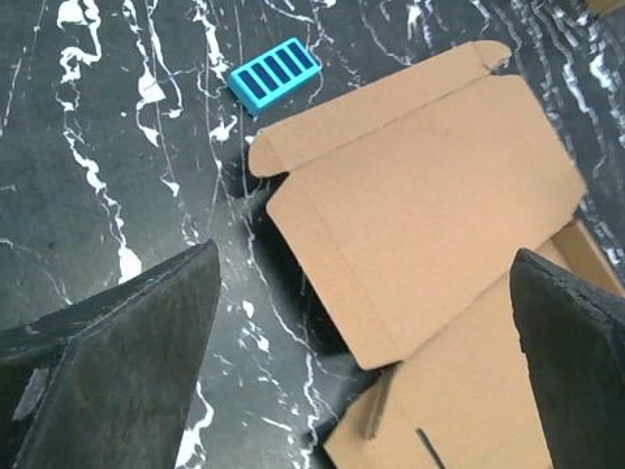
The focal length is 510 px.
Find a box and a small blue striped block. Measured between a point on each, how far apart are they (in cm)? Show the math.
Box: at (436, 171), depth ≈ 34.9 cm
Small blue striped block: at (266, 80), depth ≈ 33.1 cm
Difference across the image ≈ 12.7 cm
Depth difference = 34.9 − 33.1 = 1.8 cm
Total distance = √(difference across the image² + depth difference²) = √(12.7² + 1.8²) = 12.8 cm
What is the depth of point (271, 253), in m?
0.313
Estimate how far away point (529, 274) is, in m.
0.131
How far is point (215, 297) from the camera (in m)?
0.146
